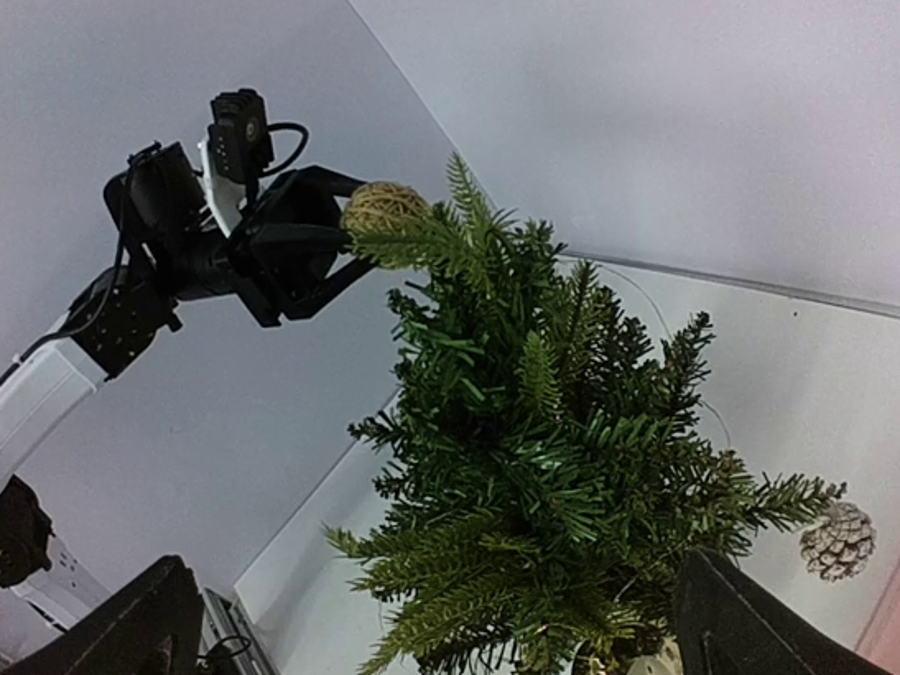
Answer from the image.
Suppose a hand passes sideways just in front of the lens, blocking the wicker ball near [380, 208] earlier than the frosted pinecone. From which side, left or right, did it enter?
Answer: left
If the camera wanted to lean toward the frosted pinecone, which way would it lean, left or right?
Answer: right
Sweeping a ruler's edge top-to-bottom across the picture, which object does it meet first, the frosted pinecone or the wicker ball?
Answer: the wicker ball
